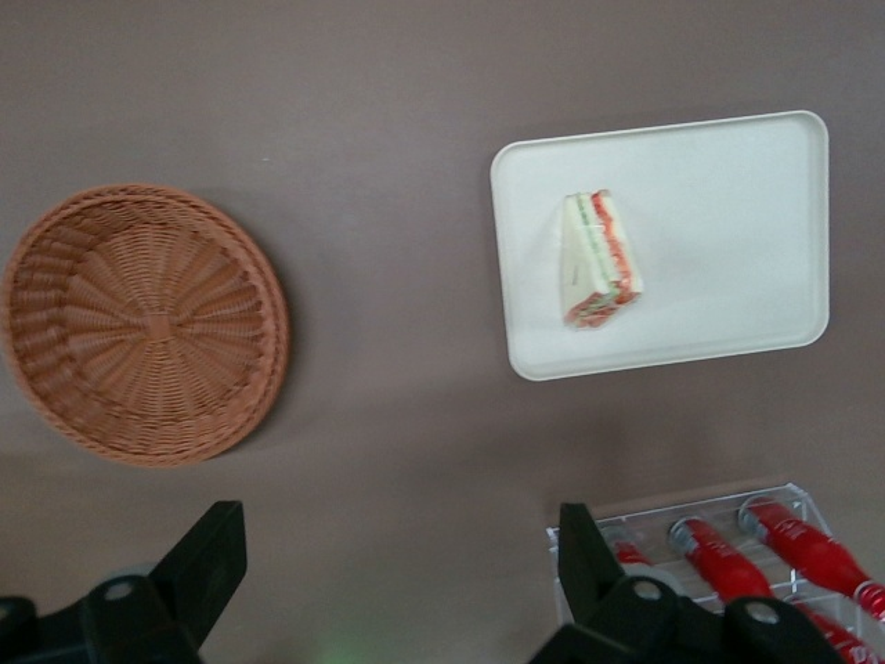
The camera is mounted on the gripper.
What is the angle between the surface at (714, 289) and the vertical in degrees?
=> 90
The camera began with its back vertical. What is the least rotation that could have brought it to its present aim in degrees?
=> 81
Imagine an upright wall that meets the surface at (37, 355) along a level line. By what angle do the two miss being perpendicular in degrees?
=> 55
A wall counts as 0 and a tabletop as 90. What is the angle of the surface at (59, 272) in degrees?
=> 37
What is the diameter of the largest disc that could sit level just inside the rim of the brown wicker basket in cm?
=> 27.3
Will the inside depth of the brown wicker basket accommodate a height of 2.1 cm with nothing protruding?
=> Yes
